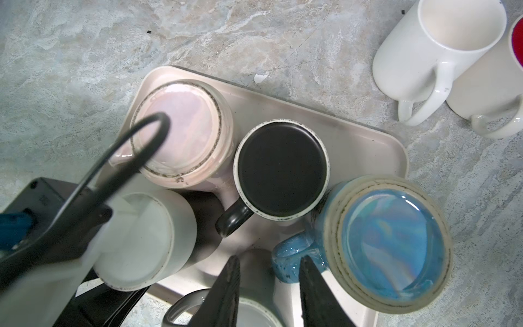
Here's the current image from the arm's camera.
Operator: Camera distance of the black mug at [280, 169]? In millimetres, please.
Robot: around 157 millimetres
Operator: In this image, is the inverted blue mug at [390, 255] less than 100 millimetres from the tips of the fingers? Reply YES or NO.
Robot: YES
Operator: How far should the hand move laterally to line up with the inverted off-white mug at [136, 240]? In millimetres, please.
Robot: left by 103 millimetres
Operator: Report the distance the pink mug at [181, 130] lies ahead of the fingertips along the gripper's heading. In millimetres, please.
Robot: around 79 millimetres
Operator: hmm, the beige tray at [367, 147]... left of my hand or right?
Robot: right
Operator: How far in front of the tool tip does the inverted off-white mug at [136, 240] sit along the tool axis, ignoring sideways offset? In millimetres, please.
Robot: around 39 millimetres
